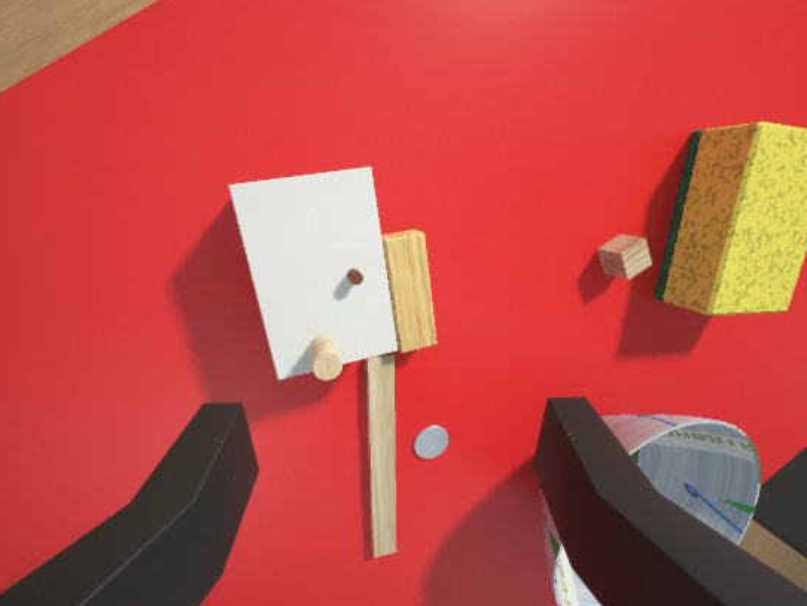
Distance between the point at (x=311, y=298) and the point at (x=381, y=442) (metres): 0.11
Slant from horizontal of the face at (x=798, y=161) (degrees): 0
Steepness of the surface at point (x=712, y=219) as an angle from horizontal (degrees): 90
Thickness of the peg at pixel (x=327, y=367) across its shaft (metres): 0.01
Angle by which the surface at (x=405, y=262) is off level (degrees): 0
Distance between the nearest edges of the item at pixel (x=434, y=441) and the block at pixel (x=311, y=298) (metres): 0.08
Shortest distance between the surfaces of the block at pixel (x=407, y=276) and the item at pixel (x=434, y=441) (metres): 0.06
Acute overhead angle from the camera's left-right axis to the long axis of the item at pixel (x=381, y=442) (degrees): 90
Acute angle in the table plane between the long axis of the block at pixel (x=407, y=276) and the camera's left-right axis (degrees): 82
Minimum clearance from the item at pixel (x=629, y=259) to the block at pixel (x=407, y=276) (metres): 0.12
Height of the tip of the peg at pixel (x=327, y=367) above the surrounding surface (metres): 0.02
